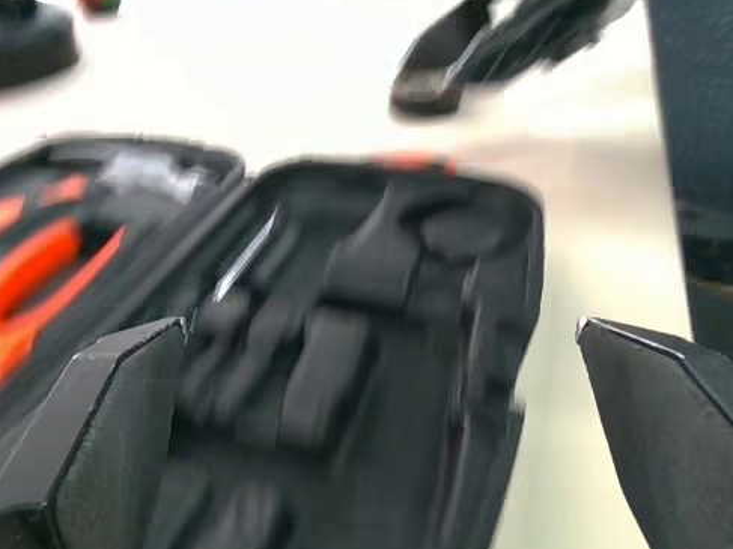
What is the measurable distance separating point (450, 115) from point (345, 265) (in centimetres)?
22.6

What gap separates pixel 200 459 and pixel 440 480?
0.069 meters

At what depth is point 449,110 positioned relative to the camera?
1.396 feet

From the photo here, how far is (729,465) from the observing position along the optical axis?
67mm

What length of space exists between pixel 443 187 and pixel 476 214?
2.1cm

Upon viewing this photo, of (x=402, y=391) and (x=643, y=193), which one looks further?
(x=643, y=193)

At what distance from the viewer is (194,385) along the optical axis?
18.8cm

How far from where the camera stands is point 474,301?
8.21 inches

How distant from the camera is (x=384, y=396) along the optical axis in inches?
7.60

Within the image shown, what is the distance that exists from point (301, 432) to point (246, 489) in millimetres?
25

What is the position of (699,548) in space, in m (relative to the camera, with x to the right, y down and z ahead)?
(0.040, 0.033, 0.071)

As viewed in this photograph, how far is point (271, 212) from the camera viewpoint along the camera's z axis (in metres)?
0.283

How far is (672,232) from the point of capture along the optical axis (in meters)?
0.288

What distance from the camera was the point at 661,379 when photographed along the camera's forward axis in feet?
0.266

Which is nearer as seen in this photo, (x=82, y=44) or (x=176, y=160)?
(x=176, y=160)

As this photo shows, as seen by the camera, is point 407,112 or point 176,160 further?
point 407,112

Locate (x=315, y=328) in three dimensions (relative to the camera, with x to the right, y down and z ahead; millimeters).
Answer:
(-18, 19, 202)

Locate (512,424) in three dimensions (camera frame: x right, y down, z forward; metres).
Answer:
(0.038, 0.039, 0.156)

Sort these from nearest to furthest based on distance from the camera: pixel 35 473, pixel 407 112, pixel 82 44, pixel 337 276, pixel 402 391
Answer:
pixel 35 473 < pixel 402 391 < pixel 337 276 < pixel 407 112 < pixel 82 44

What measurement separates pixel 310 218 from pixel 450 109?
18.9 cm

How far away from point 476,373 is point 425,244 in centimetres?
9.0

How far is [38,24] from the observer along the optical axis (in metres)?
0.524

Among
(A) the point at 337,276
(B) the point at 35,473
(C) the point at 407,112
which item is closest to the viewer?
(B) the point at 35,473
